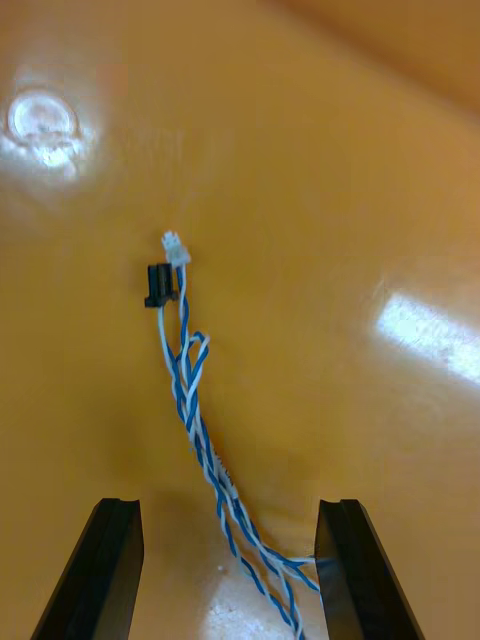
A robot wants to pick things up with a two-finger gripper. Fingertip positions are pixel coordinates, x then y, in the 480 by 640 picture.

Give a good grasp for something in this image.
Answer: [[111, 271], [220, 297]]

